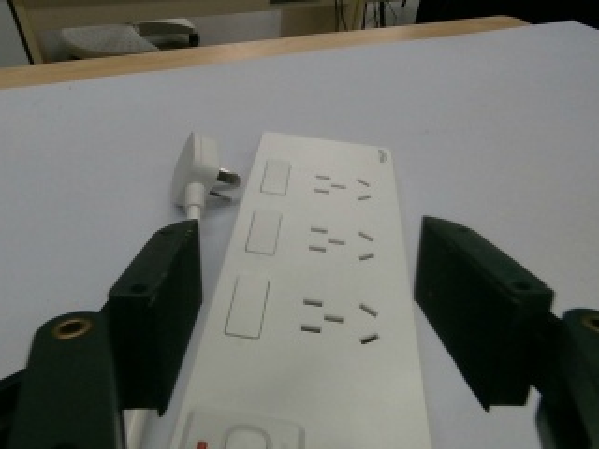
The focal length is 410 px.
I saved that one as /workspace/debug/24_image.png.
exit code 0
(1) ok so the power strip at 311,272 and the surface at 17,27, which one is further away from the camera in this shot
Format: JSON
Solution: {"result": "surface at 17,27"}
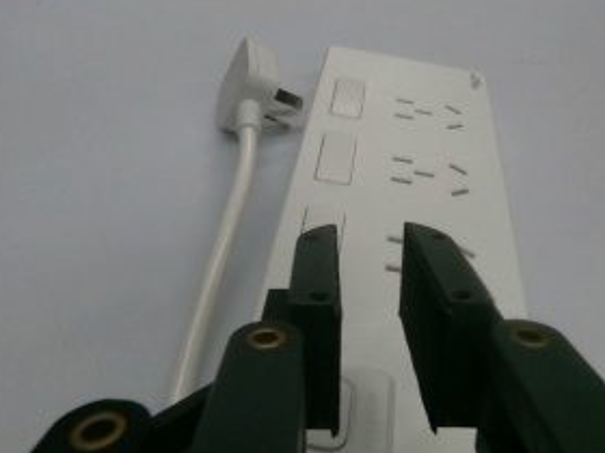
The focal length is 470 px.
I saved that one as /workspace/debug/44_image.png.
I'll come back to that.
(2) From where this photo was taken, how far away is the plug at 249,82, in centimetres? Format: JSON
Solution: {"result_cm": 21.0}
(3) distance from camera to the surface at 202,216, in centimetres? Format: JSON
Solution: {"result_cm": 19.5}
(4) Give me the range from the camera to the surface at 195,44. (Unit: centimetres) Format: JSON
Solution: {"result_cm": 28.8}
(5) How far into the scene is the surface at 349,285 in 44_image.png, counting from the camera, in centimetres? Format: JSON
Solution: {"result_cm": 14.7}
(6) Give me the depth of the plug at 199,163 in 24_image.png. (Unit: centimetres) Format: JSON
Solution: {"result_cm": 22.0}
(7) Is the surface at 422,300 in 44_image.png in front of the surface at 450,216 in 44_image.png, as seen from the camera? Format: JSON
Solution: {"result": true}
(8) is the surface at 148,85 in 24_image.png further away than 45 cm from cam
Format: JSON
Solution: {"result": false}
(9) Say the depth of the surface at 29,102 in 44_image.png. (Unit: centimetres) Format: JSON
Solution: {"result_cm": 23.6}
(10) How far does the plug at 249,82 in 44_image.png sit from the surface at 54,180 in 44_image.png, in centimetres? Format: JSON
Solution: {"result_cm": 9.2}
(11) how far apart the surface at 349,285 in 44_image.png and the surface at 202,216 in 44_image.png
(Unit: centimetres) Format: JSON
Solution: {"result_cm": 7.7}
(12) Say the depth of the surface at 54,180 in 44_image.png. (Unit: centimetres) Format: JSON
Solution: {"result_cm": 20.2}
